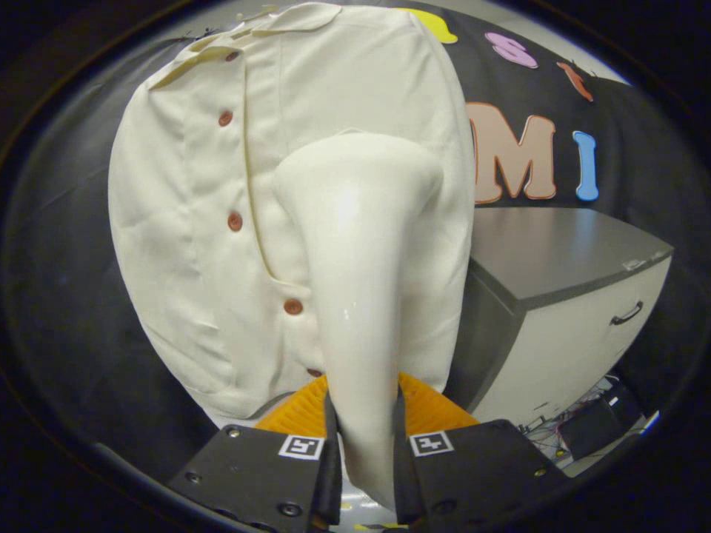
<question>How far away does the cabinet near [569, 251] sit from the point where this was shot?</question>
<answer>7.4 inches</answer>
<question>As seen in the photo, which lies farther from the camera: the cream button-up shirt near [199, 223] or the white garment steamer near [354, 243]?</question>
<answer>the cream button-up shirt</answer>
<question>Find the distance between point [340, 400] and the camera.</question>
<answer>3.7 inches</answer>
